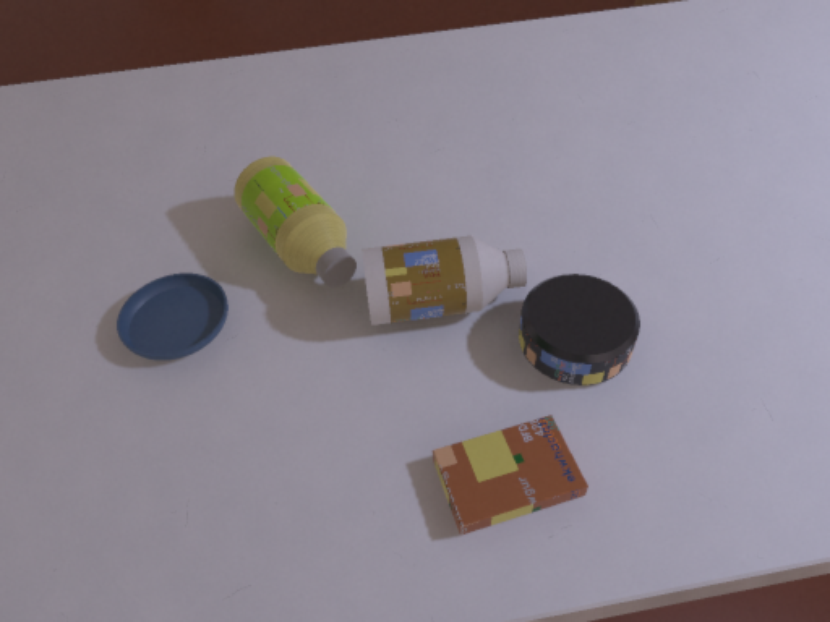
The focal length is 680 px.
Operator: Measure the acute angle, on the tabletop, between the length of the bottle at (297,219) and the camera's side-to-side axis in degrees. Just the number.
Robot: 55
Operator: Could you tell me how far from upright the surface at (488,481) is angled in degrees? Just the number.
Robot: 90
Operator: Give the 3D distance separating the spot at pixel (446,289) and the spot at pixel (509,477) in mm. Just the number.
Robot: 144
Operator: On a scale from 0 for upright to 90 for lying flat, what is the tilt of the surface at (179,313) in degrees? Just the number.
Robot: 90
